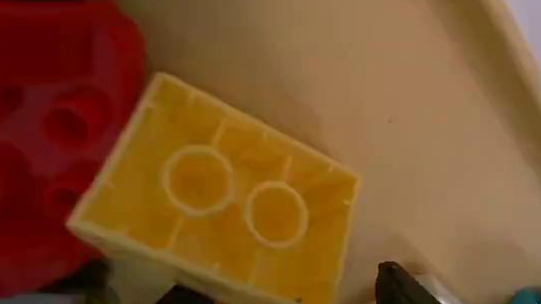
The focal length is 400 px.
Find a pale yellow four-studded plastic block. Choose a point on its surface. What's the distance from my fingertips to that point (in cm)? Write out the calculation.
Where the fingertips would meet: at (296, 286), depth ≈ 9.5 cm
Pale yellow four-studded plastic block: at (203, 192), depth ≈ 7.2 cm
Forward = object depth - fingertip depth = 7.2 - 9.5 = -2.3 cm
Right of the fingertips ≈ -1.7 cm
Down from the fingertips ≈ -2.6 cm
Total distance = √(forward² + right² + down²) = √((-2.3)² + (-1.7)² + (-2.6)²) = 3.9 cm
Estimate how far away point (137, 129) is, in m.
0.068
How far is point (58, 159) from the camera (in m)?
0.067
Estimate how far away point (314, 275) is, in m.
0.076
